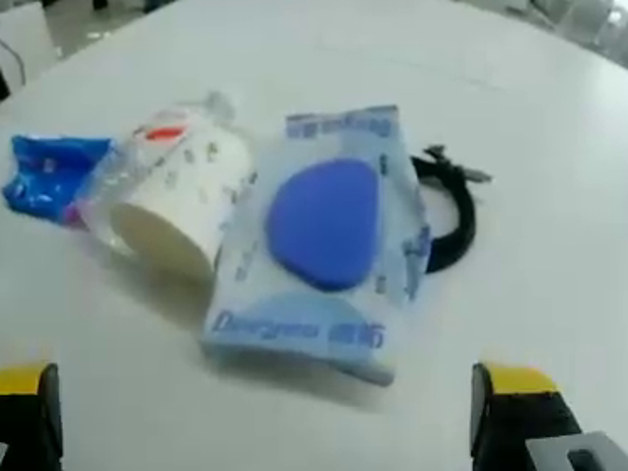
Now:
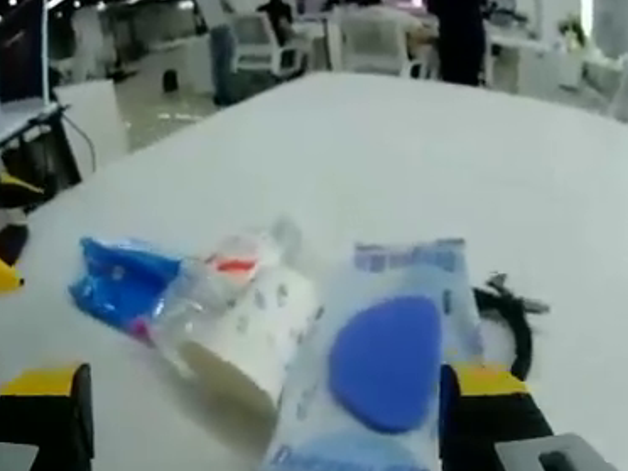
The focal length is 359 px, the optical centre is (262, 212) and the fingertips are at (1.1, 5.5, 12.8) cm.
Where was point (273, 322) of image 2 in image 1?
[204, 177]
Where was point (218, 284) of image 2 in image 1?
[147, 154]
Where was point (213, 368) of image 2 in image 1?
[146, 232]
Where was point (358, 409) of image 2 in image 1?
[300, 268]
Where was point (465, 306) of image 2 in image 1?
[402, 169]
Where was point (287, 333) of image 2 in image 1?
[220, 190]
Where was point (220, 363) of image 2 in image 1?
[150, 221]
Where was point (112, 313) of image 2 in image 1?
[45, 205]
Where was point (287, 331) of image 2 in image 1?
[220, 188]
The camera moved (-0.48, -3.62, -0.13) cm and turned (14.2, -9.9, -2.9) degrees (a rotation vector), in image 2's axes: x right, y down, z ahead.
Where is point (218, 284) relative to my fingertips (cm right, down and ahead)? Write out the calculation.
In image 1: (147, 154)
Lens distortion: too large to triangulate
Depth ≈ 26.3 cm
Right of the camera = (x - centre x) * depth / focal length = (218 - 262) * 26.3 / 359 = -3.2 cm
Down from the camera = (y - centre y) * depth / focal length = (284 - 212) * 26.3 / 359 = 5.3 cm
From the fingertips = (right, down, depth) - fingertips = (-3.2, 5.3, 26.3) - (1.1, 5.5, 12.8) = (-4.3, -0.2, 13.5) cm
Is that point where the fingertips would close? no
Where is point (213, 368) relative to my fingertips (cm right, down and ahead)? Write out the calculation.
In image 1: (146, 232)
Lens distortion: too large to triangulate
Depth ≈ 20.2 cm
Right of the camera ≈ -3.0 cm
Down from the camera ≈ 9.5 cm
From the fingertips = (right, down, depth) - fingertips = (-3.0, 9.5, 20.2) - (1.1, 5.5, 12.8) = (-4.1, 4.0, 7.4) cm
Is that point where the fingertips would close? no
